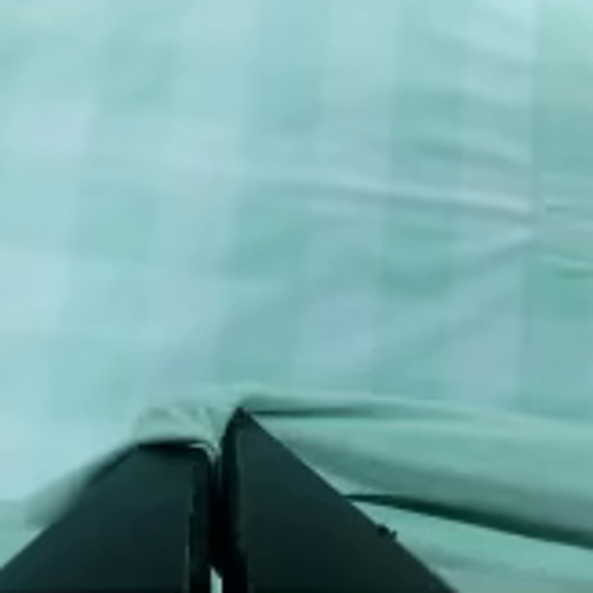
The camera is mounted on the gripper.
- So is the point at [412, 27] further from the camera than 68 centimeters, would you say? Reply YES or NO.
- NO
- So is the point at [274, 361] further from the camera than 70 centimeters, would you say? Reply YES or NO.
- NO
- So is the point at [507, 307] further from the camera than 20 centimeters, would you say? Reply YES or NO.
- YES
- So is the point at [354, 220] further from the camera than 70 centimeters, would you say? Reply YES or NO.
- NO
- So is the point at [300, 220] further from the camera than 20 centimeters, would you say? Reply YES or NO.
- YES
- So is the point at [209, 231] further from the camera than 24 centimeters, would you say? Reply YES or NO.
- YES
